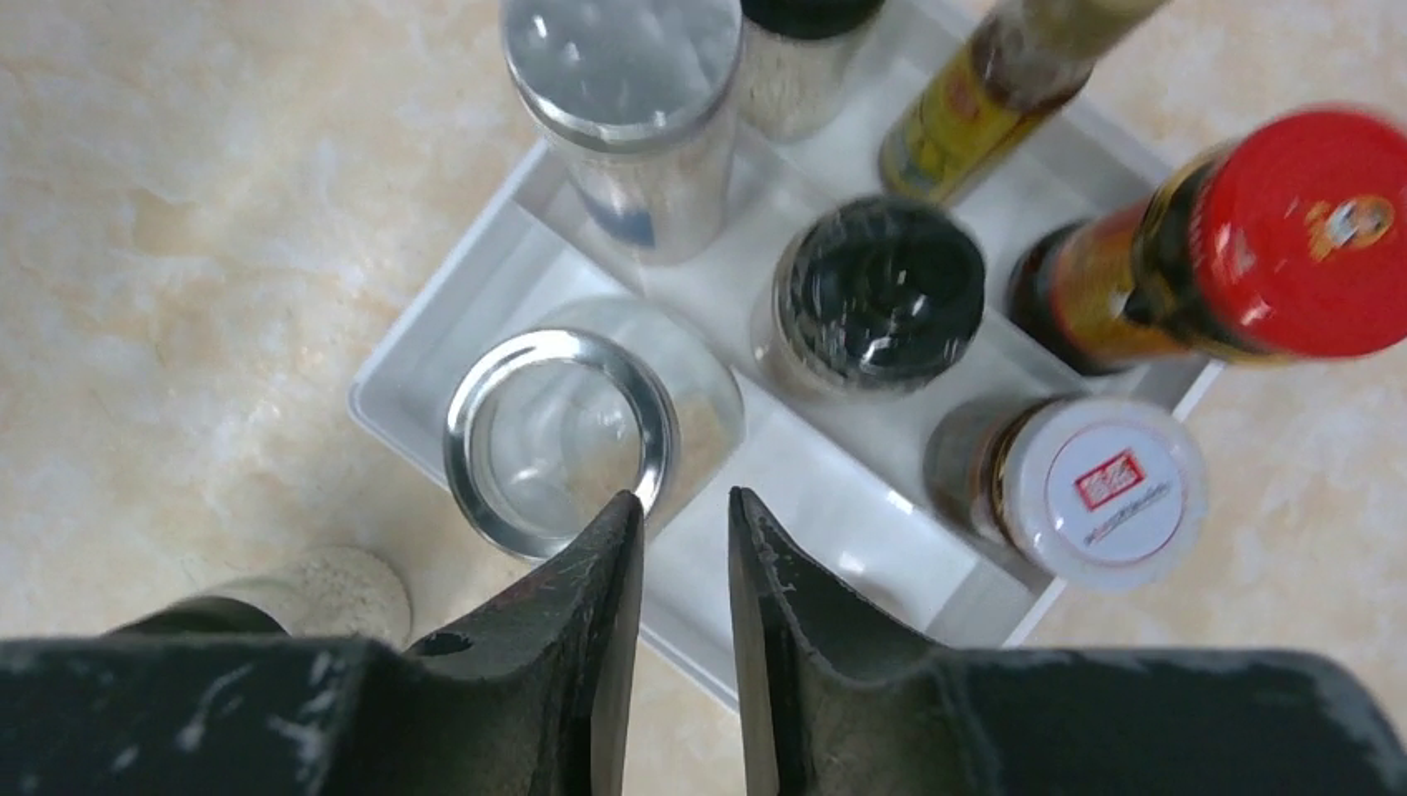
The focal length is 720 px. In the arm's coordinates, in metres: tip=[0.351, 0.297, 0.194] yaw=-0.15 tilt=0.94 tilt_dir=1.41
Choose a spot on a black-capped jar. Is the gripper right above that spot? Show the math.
Black-capped jar: at (866, 319)
Spot straight below the gripper: (686, 477)
Gap right in the picture ≈ 0.050 m
Gap up in the picture ≈ 0.048 m
Picture right, in the arm's axes = (cos(yaw), sin(yaw)) = (cos(-0.15), sin(-0.15)) = (0.989, -0.149)
Picture up, in the arm's axes = (-sin(yaw), cos(yaw)) = (0.149, 0.989)
Move = gap right × picture right + gap up × picture up = 0.050 × (0.989, -0.149) + 0.048 × (0.149, 0.989) = (0.057, 0.040) m
New position = tip + move = (0.351, 0.297) + (0.057, 0.040) = (0.408, 0.337) m
Length of the move = √(0.057² + 0.040²) = 0.070 m
Lined up (within 0.02 m)? 0.070 ≥ 0.02, so no
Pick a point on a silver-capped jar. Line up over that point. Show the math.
Silver-capped jar: at (598, 402)
Spot straight below the gripper: (686, 477)
Gap right in the picture ≈ -0.026 m
Gap up in the picture ≈ 0.025 m
Picture right, in the arm's axes = (cos(yaw), sin(yaw)) = (cos(-0.15), sin(-0.15)) = (0.989, -0.149)
Picture up, in the arm's axes = (-sin(yaw), cos(yaw)) = (0.149, 0.989)
Move = gap right × picture right + gap up × picture up = -0.026 × (0.989, -0.149) + 0.025 × (0.149, 0.989) = (-0.022, 0.029) m
New position = tip + move = (0.351, 0.297) + (-0.022, 0.029) = (0.329, 0.326) m
Length of the move = √((-0.022)² + 0.029²) = 0.036 m
Already lined up (within 0.02 m)? 0.036 ≥ 0.02, so no
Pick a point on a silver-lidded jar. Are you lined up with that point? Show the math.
Silver-lidded jar: at (623, 65)
Spot straight below the gripper: (686, 477)
Gap right in the picture ≈ -0.015 m
Gap up in the picture ≈ 0.099 m
Picture right, in the arm's axes = (cos(yaw), sin(yaw)) = (cos(-0.15), sin(-0.15)) = (0.989, -0.149)
Picture up, in the arm's axes = (-sin(yaw), cos(yaw)) = (0.149, 0.989)
Move = gap right × picture right + gap up × picture up = -0.015 × (0.989, -0.149) + 0.099 × (0.149, 0.989) = (0.000, 0.100) m
New position = tip + move = (0.351, 0.297) + (0.000, 0.100) = (0.351, 0.397) m
Length of the move = √(0.000² + 0.100²) = 0.100 m
Lined up (within 0.02 m)? 0.100 ≥ 0.02, so no
